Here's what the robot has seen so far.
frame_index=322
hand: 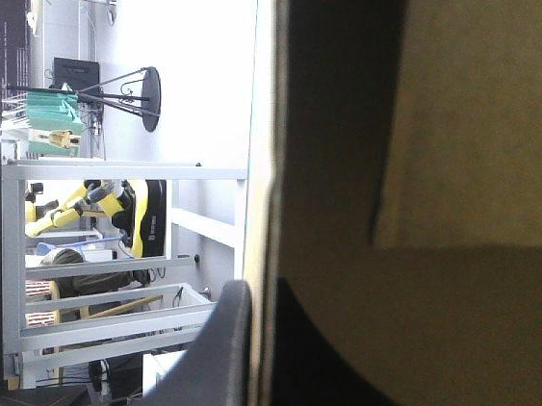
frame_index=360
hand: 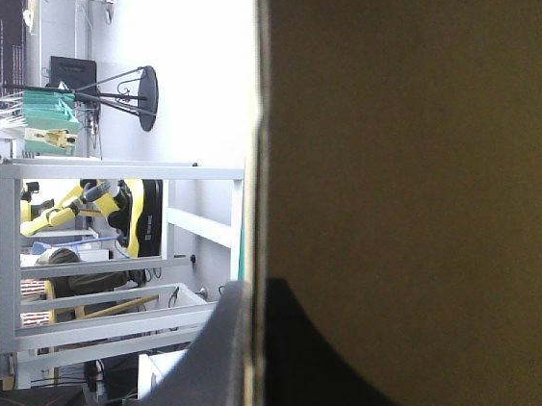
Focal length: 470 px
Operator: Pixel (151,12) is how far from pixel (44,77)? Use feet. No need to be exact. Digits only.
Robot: 5
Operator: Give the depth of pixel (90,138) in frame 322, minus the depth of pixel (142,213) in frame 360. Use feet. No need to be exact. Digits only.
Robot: 4
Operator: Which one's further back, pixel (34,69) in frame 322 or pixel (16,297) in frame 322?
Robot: pixel (34,69) in frame 322
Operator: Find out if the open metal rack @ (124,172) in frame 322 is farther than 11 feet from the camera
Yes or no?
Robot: No.
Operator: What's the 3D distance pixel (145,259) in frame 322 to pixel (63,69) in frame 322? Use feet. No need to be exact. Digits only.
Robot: 7
